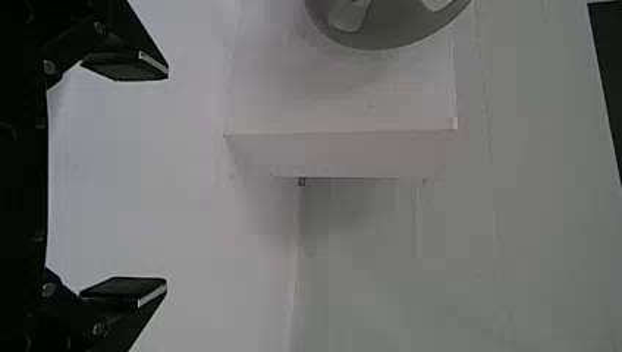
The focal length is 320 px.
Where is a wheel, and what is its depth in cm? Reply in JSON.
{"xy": [380, 28], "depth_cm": 46.2}
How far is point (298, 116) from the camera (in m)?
0.561
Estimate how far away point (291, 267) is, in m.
0.993
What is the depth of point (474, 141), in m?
1.052
